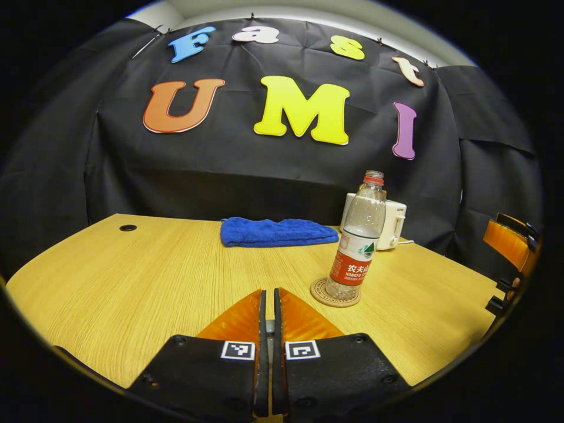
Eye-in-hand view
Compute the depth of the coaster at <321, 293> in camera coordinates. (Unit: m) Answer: Depth: 0.264 m.
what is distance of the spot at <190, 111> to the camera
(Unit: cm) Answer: 50.8 cm or so.
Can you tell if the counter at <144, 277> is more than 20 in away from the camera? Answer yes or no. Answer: no
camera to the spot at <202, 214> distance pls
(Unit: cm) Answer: Looks like 57.9 cm.
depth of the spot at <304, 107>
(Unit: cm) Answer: The depth is 55.9 cm.
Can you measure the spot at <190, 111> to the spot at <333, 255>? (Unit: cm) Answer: About 68.2 cm apart.
